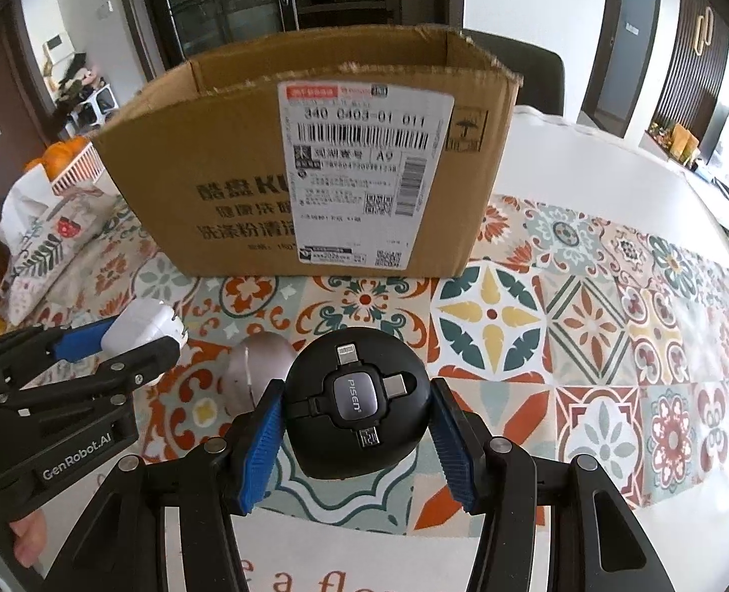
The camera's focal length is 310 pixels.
Depth reading at pixel (366, 241)?
Answer:
7.5 inches
Please estimate how far pixel (470, 74) lies from pixel (435, 307).
Answer:
6.0 inches
Measure how far pixel (366, 241) and pixel (353, 444) are from each other.
Answer:
5.0 inches
Which object, pixel (182, 132) or pixel (470, 74), has more distance to the camera?
Answer:
pixel (182, 132)
I want to know how far pixel (303, 164) is from the camera.
Answer:
5.6 inches
What's the distance from my viewpoint to pixel (435, 307)?
Answer:
8.3 inches
Where along the depth axis is pixel (353, 444), counting from the camera?
Answer:
3.6 inches
